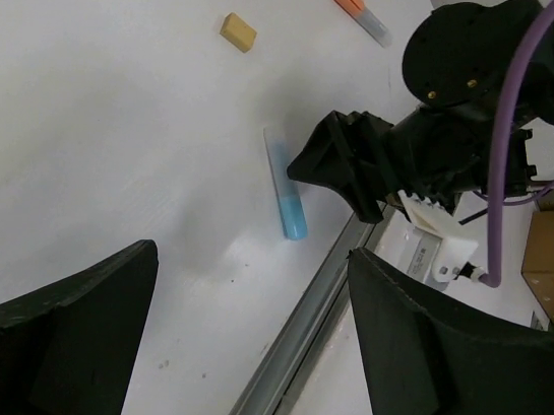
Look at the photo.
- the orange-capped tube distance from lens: 52.7 centimeters
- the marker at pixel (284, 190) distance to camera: 41.5 centimeters
